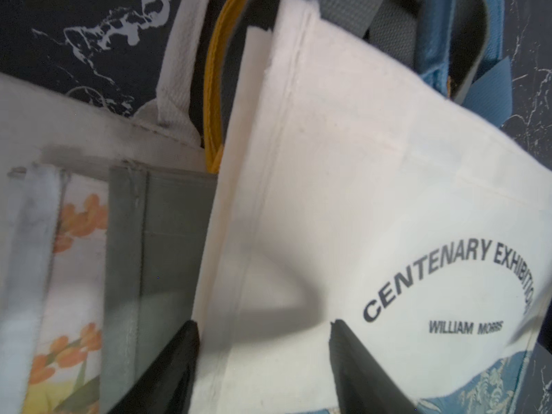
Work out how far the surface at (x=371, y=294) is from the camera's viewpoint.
Depth: 11.4 centimetres.
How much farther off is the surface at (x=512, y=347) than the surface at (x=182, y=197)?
by 10.8 centimetres
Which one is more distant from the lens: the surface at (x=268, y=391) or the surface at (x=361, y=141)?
The surface at (x=268, y=391), by depth.
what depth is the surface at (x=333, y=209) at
9.1 centimetres, roughly.
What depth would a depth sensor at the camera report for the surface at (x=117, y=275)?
Close to 10.0 centimetres.
